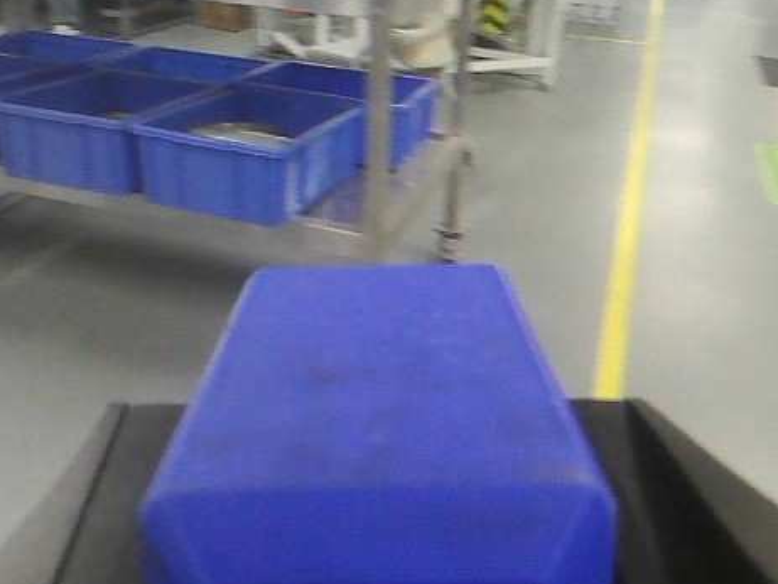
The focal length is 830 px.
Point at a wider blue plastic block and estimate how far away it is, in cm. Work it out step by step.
Location: (378, 490)
Edges: (161, 464), (596, 464)
Span in the image = 596 − 161 = 435 px
Actual span ≈ 4.1 cm
Distance from the camera = focal length × actual span ÷ span in the image = 830 × 4.1 ÷ 435 = 7.8 cm
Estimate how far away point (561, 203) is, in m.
2.83
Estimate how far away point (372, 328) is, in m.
0.11
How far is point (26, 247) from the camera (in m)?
2.43
